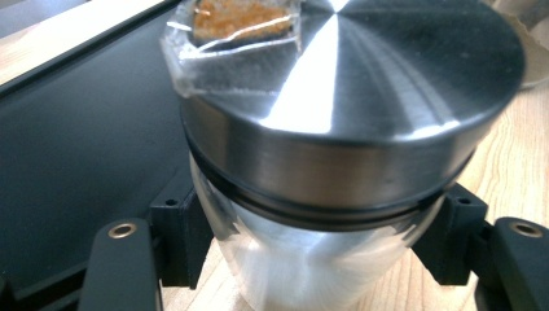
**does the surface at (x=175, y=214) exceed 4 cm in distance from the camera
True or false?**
True.

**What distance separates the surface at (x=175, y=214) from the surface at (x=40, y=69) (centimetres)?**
Approximately 31.5 cm.

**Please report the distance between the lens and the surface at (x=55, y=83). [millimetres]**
Approximately 277 mm.

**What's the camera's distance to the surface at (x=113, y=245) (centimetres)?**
Approximately 6.4 cm.

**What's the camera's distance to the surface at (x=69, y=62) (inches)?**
Approximately 11.8 in.

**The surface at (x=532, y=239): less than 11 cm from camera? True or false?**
True.

